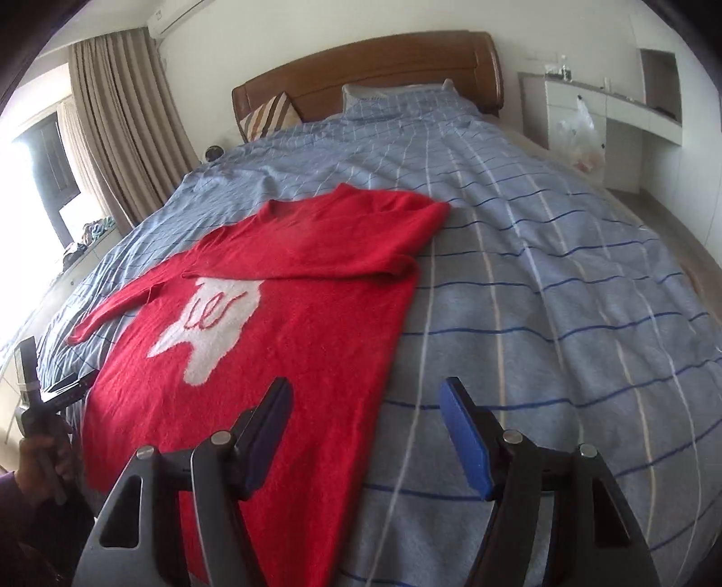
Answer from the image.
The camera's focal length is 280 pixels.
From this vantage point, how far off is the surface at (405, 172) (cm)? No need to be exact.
Close to 40 cm.
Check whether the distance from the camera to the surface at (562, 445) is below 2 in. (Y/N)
N
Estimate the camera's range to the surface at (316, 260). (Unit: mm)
The depth is 254 mm.
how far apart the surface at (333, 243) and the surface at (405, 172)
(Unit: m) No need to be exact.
Close to 0.22 m.
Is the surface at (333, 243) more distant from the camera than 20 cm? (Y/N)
Y
